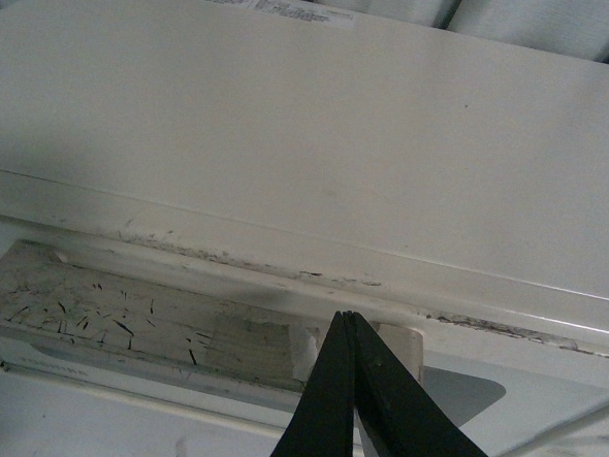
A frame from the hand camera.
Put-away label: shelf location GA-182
Measure how far the point at (552, 373) and the spot at pixel (122, 322) are from each other.
The actual distance between the point at (552, 373) and the spot at pixel (122, 322) is close to 13.6 cm.
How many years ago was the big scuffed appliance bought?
The photo can't tell me when it was bought.
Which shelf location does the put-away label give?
GA-182
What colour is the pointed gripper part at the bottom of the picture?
Black
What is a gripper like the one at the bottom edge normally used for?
Grasping and holding objects
Range to the spot at pixel (122, 322)?
The distance between the camera and the spot at pixel (122, 322) comes out to 11.7 cm.
Is it the case that the point at (475, 50) lies farther from the camera than the point at (552, 373)? Answer yes or no.
yes
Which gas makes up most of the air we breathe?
Nitrogen
